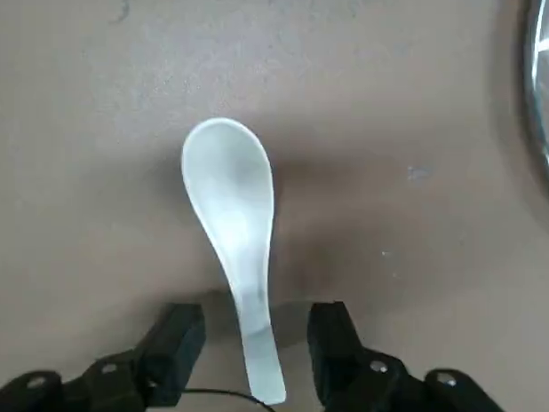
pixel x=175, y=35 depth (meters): 0.139
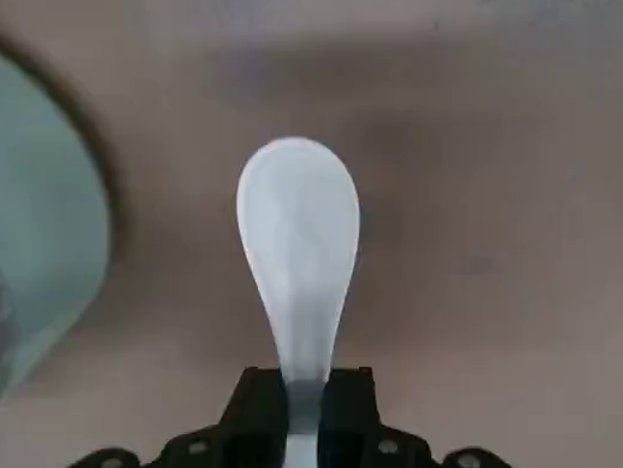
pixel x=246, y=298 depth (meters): 0.384
